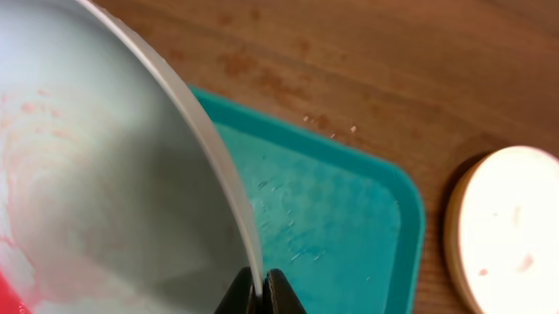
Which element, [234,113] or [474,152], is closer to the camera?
[234,113]

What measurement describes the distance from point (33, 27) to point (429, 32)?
349 millimetres

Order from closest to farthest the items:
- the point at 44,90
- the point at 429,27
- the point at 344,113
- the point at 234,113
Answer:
the point at 44,90 < the point at 234,113 < the point at 344,113 < the point at 429,27

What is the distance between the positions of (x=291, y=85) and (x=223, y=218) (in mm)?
196

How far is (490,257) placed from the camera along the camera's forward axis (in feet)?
1.031

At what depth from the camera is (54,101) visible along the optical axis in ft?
0.404

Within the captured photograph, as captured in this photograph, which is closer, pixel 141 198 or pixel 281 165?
pixel 141 198

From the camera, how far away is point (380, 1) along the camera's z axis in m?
0.338

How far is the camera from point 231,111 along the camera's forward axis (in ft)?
0.824

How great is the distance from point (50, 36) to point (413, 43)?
1.058 ft

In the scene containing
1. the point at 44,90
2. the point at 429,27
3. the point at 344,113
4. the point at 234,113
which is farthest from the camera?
the point at 429,27

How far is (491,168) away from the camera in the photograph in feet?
1.066

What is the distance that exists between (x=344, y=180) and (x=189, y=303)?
186mm

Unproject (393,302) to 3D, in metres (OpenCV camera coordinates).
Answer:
(0.095, 0.122, 0.277)

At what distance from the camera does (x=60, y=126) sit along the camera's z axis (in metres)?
0.125

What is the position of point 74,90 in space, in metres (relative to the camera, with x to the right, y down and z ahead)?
(-0.078, -0.025, 0.120)

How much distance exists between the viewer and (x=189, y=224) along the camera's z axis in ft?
0.395

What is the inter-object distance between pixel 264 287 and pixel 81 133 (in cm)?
9.4

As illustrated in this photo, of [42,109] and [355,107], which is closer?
[42,109]

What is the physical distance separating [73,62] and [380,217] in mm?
255

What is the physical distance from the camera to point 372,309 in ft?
0.898

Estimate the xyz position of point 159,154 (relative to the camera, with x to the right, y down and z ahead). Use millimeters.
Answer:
(-43, -1, 117)

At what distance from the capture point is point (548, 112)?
386 mm
